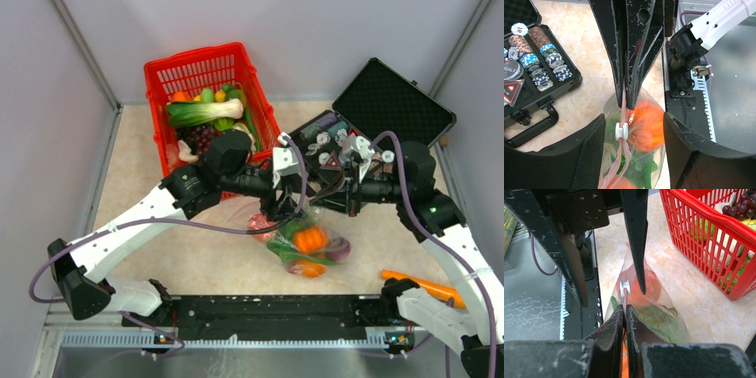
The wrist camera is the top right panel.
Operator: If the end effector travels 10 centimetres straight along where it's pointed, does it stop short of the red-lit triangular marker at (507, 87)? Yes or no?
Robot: yes
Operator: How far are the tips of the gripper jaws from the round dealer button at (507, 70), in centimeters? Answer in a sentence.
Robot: The distance from the fingertips to the round dealer button at (507, 70) is 40.5 centimetres.
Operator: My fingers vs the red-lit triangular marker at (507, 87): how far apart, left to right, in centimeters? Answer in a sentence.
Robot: The side offset from the fingertips to the red-lit triangular marker at (507, 87) works out to 30.2 centimetres to the left.
